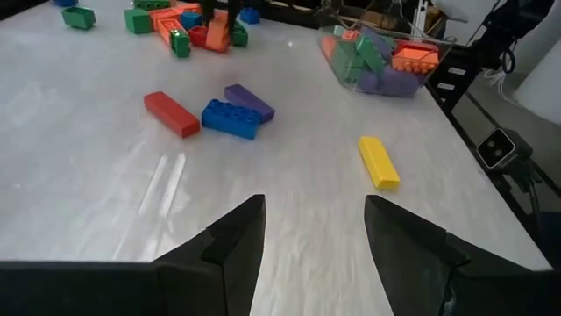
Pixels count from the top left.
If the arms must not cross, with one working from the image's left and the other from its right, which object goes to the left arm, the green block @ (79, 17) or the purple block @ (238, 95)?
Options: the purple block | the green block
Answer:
the green block
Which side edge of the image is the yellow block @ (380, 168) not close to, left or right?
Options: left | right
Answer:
left
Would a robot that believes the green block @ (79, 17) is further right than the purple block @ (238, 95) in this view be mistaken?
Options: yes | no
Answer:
yes
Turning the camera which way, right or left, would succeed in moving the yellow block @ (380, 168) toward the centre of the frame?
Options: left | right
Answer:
right
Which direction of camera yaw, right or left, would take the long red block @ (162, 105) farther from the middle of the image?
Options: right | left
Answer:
right
